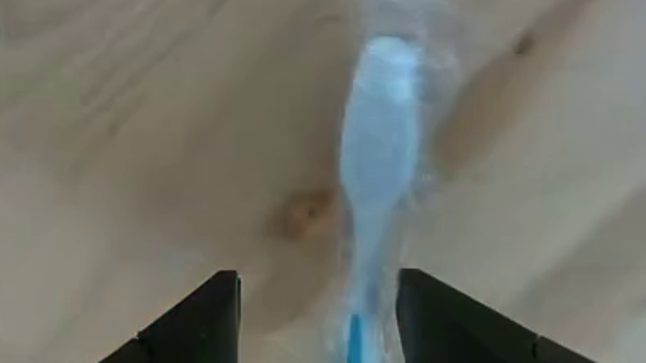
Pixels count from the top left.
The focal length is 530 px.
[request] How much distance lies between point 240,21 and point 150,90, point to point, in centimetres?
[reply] approximately 2.3 cm
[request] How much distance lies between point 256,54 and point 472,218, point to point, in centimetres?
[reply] approximately 6.1 cm
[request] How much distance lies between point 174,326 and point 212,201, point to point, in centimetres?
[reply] approximately 4.1 cm
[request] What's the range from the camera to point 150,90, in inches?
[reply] approximately 4.1 in
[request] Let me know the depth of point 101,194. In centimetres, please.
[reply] approximately 11.0 cm
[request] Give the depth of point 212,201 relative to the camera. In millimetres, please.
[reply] approximately 114 mm
